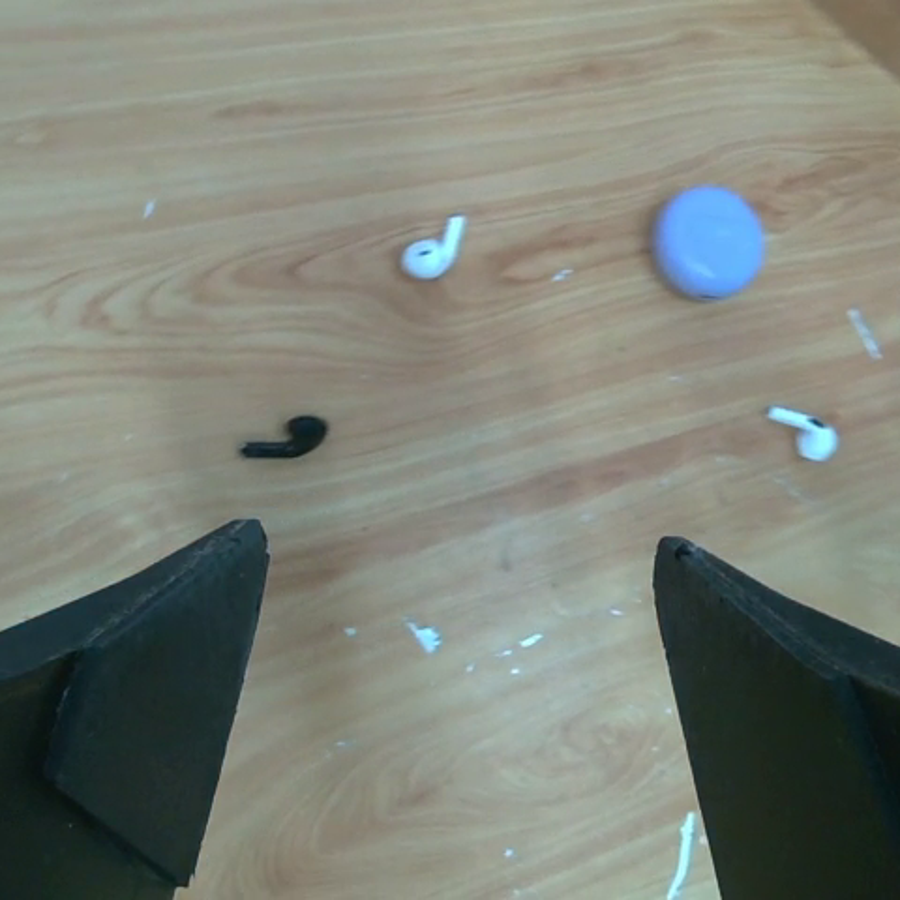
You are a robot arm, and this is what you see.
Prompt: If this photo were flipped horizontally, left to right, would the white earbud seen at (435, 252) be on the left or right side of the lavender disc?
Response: right

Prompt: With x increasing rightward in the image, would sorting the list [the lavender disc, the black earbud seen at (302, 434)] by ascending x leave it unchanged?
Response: no

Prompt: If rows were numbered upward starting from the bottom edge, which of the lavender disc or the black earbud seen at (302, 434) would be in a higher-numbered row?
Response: the lavender disc

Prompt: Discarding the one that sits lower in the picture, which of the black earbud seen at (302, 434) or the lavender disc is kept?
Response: the lavender disc

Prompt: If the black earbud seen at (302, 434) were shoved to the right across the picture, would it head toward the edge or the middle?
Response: the middle

